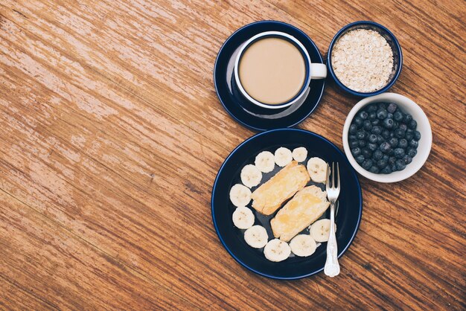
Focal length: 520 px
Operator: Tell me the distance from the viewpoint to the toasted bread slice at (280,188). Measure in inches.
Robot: About 27.3 inches
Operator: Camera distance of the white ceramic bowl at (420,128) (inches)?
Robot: About 26.2 inches
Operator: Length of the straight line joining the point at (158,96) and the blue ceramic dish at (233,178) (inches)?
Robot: About 5.9 inches
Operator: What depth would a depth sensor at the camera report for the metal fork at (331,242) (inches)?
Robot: About 26.5 inches
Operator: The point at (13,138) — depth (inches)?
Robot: About 27.8 inches
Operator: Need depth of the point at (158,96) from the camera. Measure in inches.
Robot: About 27.5 inches
